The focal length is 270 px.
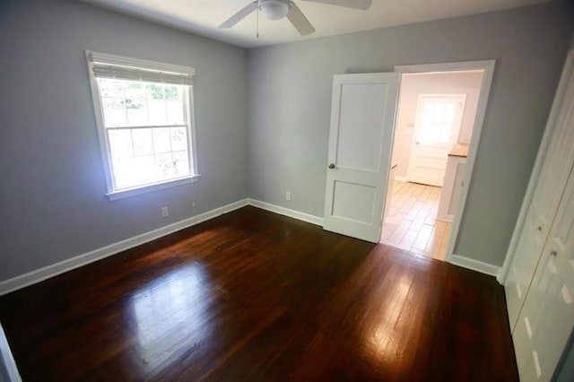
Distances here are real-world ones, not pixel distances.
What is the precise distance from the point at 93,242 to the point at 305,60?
3282 mm

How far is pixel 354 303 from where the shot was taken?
7.60 ft

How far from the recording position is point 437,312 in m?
2.24

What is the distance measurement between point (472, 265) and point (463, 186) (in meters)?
0.87

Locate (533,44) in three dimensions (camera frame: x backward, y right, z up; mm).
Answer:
(-2291, 2095, 1248)

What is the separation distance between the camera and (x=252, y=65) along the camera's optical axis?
4.08 m

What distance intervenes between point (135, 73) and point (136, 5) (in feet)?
2.02

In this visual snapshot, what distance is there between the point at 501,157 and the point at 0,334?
3.60 meters

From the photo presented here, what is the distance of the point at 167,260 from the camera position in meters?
2.89

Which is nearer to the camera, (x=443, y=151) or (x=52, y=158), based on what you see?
(x=52, y=158)

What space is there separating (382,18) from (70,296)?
3.82 m

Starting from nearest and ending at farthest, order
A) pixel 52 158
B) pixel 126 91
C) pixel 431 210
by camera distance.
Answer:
pixel 52 158
pixel 126 91
pixel 431 210

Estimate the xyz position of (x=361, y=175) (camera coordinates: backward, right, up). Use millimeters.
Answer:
(-3342, 930, 195)

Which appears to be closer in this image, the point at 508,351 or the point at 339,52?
the point at 508,351

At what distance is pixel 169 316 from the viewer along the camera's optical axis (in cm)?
212

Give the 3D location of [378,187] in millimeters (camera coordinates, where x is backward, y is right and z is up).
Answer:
(-3268, 1116, 38)

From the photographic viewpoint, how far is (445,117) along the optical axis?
593 centimetres

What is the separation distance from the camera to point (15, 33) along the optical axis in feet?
6.92

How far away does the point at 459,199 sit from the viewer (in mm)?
2846

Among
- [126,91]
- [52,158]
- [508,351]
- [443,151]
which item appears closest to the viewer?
[508,351]

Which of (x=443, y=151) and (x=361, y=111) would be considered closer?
(x=361, y=111)

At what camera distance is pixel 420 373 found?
1699 millimetres

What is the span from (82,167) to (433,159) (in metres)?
6.44
